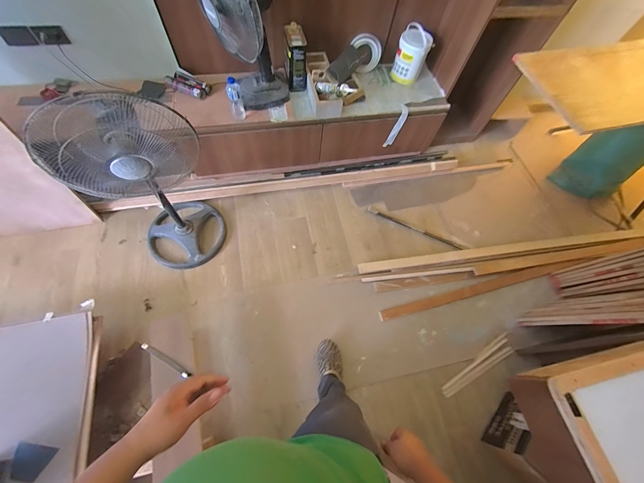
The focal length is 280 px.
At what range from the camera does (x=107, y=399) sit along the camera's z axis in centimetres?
120.3

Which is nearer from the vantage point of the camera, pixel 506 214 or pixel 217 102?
pixel 217 102

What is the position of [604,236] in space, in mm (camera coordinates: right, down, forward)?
(1606, -28, 1576)

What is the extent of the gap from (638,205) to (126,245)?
298.9 cm

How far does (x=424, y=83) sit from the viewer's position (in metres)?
1.59

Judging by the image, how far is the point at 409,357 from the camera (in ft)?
4.36

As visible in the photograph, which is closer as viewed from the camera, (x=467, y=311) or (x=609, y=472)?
(x=609, y=472)

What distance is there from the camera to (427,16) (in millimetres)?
1437

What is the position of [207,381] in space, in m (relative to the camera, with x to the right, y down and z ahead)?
(-0.189, 0.232, 0.460)

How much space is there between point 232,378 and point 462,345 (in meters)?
1.10

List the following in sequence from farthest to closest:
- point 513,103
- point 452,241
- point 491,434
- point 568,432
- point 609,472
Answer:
1. point 513,103
2. point 452,241
3. point 491,434
4. point 568,432
5. point 609,472

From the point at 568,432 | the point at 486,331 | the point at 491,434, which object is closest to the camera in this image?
the point at 568,432

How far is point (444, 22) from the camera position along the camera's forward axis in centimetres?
145.2

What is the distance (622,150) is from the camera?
156.9 cm

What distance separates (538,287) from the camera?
4.954 feet

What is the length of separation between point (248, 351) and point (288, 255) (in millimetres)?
514

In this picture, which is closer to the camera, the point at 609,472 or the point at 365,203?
the point at 609,472

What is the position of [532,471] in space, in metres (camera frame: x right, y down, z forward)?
(0.711, 0.778, 0.937)

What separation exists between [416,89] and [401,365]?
1.49 meters

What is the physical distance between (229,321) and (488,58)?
6.413ft

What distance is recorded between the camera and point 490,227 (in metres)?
1.65

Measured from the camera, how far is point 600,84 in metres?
0.99

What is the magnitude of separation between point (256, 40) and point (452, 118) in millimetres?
1309
